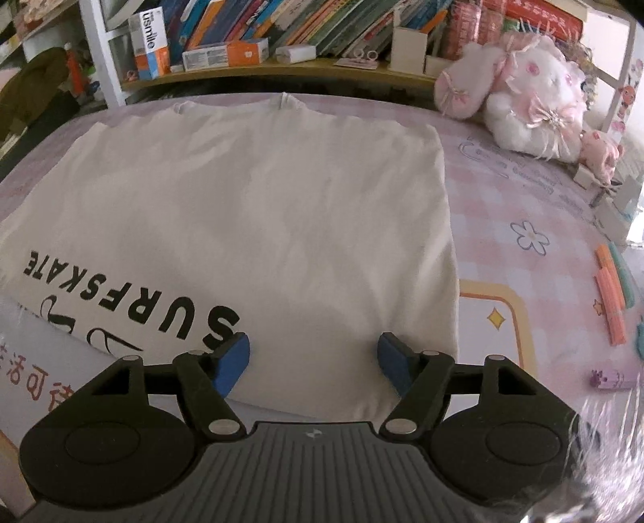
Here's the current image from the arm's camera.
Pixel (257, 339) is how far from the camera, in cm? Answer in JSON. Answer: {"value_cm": 16.2}
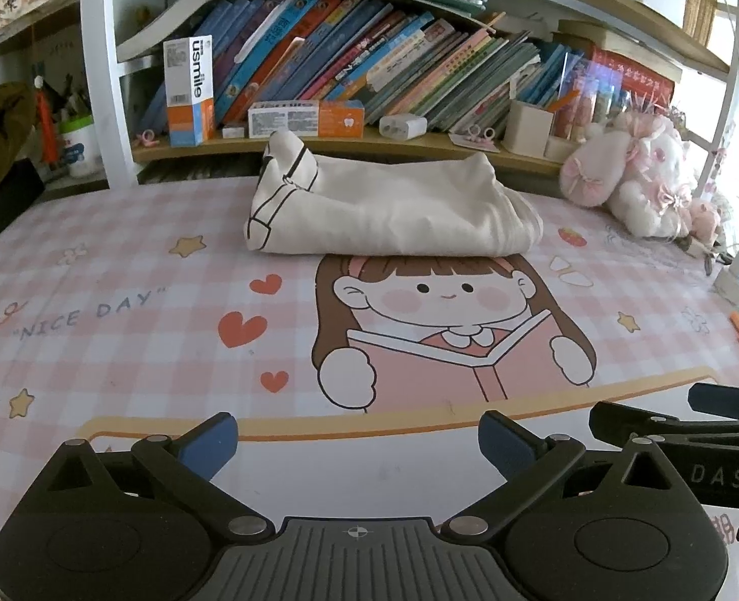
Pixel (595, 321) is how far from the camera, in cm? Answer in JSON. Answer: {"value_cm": 27.8}
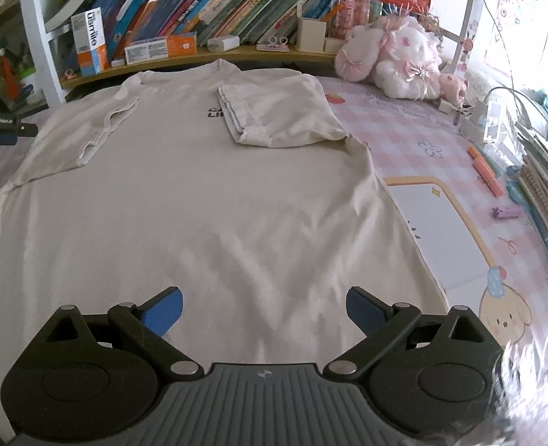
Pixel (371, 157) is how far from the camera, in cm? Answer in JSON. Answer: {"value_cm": 27.9}
